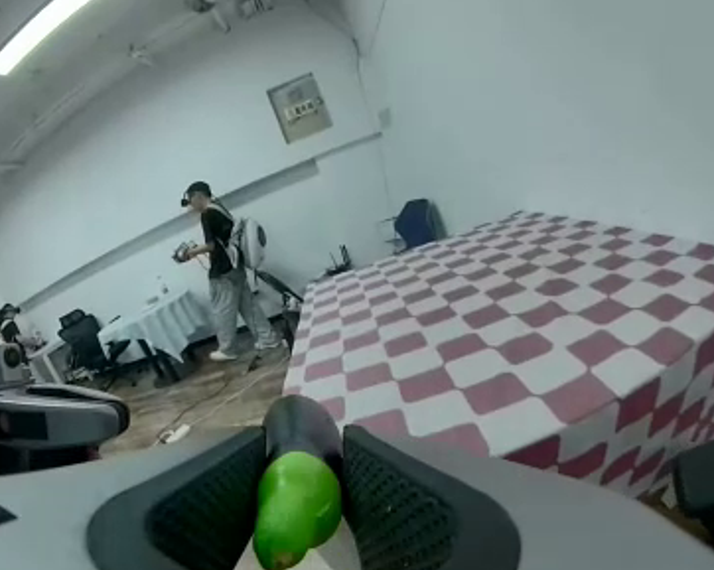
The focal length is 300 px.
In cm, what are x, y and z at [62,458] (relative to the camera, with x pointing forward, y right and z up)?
(12.8, -19.9, -12.5)

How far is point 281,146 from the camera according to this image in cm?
251.7

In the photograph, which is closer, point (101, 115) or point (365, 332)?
point (365, 332)

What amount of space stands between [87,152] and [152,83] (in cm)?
106.1

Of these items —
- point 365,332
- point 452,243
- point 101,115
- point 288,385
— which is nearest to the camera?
point 288,385

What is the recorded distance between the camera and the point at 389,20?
4.923 feet

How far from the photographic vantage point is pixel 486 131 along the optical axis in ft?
4.044

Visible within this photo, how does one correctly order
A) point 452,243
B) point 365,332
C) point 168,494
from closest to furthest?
point 168,494, point 365,332, point 452,243

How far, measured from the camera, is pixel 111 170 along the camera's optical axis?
7.672ft

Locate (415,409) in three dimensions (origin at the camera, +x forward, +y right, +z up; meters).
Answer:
(0.424, 0.089, -0.182)

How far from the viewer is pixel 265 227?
9.123ft

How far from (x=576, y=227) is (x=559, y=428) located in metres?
0.787

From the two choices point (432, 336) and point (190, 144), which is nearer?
point (432, 336)

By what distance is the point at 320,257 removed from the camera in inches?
114.93

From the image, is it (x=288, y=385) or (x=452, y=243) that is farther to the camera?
(x=452, y=243)

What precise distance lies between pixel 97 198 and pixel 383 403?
3589 mm

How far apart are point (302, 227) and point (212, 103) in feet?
4.925

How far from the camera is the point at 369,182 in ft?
8.872

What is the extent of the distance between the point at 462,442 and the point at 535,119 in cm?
107.2

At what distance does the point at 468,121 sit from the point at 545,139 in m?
0.526

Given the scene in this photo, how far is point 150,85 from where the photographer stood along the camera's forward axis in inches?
85.00

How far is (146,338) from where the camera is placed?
2.060 m

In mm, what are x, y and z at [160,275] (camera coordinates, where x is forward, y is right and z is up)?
(2782, -2115, 106)
